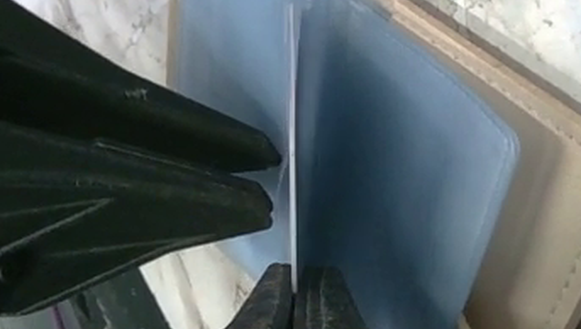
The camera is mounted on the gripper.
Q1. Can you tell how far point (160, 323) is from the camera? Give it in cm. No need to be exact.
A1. 33cm

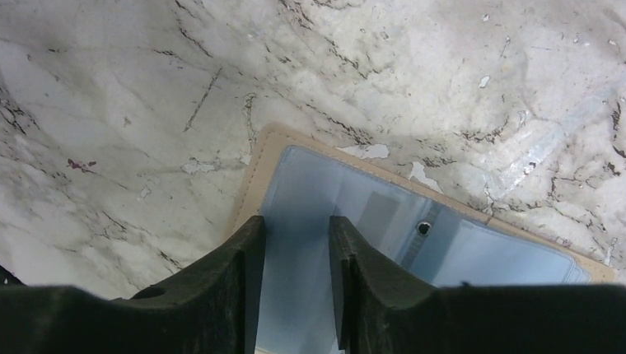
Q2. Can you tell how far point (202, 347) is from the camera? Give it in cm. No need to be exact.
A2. 6cm

